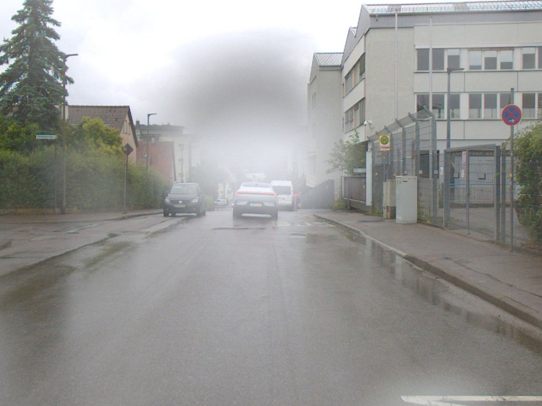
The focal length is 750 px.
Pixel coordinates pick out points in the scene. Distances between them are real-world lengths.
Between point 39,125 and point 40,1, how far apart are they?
5077 millimetres

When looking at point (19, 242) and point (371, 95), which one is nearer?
point (19, 242)

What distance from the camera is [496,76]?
5355cm

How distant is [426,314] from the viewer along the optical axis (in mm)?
8647

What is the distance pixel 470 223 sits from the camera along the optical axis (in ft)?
62.6

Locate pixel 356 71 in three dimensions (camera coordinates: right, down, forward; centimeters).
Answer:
(758, -1109, 6558)

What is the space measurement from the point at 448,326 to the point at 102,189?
98.4ft

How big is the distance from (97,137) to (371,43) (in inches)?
842

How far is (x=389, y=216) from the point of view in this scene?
2871 centimetres

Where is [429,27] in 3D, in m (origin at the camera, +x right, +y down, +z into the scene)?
(11.62, -12.31, 54.30)

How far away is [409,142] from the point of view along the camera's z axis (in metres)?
26.6

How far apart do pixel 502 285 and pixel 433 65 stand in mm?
52083

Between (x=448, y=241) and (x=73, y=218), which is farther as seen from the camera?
(x=73, y=218)

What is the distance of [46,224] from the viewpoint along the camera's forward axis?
26.6 metres

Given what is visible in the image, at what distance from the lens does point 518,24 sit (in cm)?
5308

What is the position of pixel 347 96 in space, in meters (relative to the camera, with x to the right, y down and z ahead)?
(7.36, -9.77, 71.17)

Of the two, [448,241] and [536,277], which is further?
[448,241]

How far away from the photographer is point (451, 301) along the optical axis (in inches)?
377

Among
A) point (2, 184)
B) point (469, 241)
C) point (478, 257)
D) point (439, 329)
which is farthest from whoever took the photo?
point (2, 184)

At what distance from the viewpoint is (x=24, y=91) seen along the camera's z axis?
31845 millimetres

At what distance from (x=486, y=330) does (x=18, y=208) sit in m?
24.5

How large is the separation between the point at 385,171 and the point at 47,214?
1415 cm

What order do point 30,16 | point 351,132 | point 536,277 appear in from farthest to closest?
point 351,132 > point 30,16 > point 536,277
